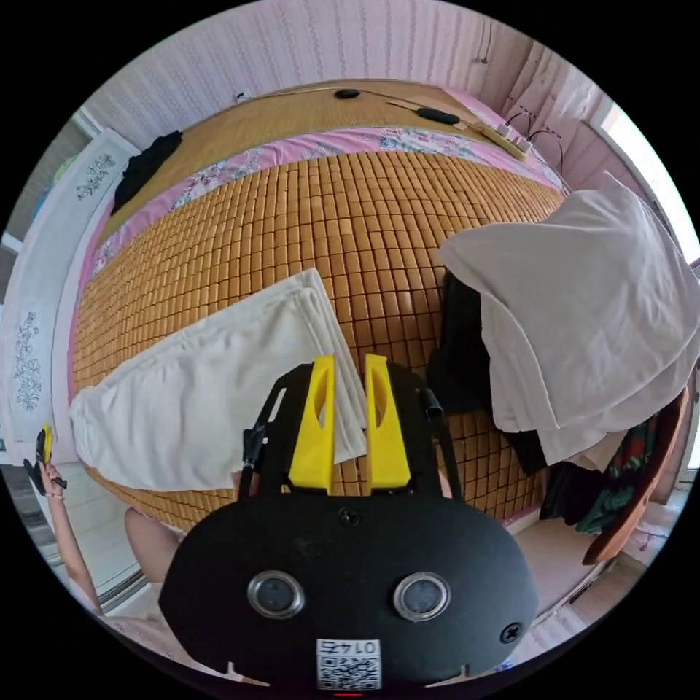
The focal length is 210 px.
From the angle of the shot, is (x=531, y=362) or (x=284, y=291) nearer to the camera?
(x=531, y=362)

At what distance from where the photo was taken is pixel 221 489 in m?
0.28

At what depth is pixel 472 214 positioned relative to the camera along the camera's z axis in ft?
1.03

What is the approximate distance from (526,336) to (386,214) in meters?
0.32

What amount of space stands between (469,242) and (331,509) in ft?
0.78

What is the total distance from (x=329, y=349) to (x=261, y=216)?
31.1 cm

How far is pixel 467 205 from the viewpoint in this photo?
1.037 ft

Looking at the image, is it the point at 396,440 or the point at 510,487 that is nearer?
the point at 396,440

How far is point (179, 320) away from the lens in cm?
32.0

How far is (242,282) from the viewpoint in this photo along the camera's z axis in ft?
1.05

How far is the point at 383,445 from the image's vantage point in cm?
6.9

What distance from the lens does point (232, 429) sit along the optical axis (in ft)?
0.93

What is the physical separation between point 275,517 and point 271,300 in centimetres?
30.6

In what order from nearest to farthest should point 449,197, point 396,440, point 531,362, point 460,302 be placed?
point 396,440 < point 531,362 < point 460,302 < point 449,197

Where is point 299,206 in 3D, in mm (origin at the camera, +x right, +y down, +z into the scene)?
(-97, -297, 334)

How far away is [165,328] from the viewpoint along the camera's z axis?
32.1 centimetres

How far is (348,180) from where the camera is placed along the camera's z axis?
0.33m

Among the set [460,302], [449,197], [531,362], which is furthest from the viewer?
[449,197]

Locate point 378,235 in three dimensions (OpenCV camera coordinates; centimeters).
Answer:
(5.2, -20.9, 31.3)

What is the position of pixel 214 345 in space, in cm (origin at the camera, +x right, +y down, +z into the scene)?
(-22.4, -2.1, 29.9)

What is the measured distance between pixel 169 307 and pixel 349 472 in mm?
469

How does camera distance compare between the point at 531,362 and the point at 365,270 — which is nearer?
the point at 531,362

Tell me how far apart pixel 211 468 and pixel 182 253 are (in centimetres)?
45.6
